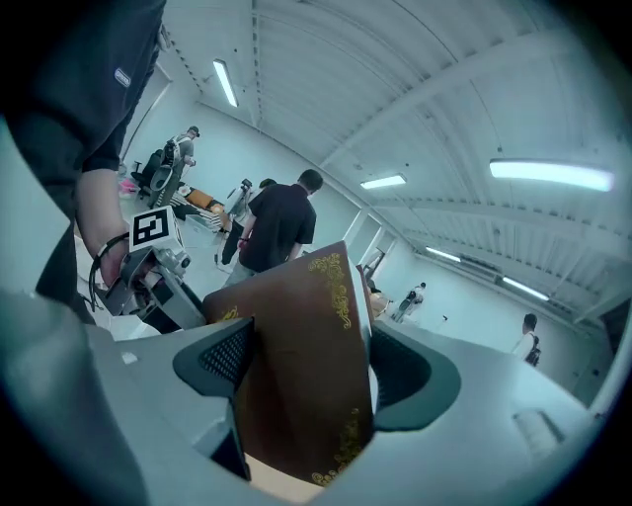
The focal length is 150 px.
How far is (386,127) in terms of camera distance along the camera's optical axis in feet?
4.925

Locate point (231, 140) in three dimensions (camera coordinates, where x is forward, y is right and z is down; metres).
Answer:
(2.810, -1.958, -2.564)

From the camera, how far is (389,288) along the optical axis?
4682mm

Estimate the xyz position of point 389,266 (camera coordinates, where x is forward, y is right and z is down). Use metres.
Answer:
(4.542, 2.461, 0.571)

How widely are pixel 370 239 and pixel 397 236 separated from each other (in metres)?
0.916

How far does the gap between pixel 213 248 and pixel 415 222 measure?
4.679m

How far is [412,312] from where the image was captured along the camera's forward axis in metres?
4.088

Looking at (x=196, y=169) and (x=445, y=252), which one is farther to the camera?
(x=445, y=252)

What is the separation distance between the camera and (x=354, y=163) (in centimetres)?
280.4

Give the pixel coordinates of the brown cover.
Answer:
(297, 367)

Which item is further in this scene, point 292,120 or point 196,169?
point 196,169

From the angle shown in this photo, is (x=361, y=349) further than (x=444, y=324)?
No

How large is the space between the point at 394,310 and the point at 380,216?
9.972 ft

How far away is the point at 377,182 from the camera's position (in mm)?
2395

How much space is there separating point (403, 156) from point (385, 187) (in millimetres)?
1157

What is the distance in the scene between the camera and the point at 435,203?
7.198ft

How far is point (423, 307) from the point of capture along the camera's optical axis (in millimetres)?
3835

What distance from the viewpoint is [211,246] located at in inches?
96.72
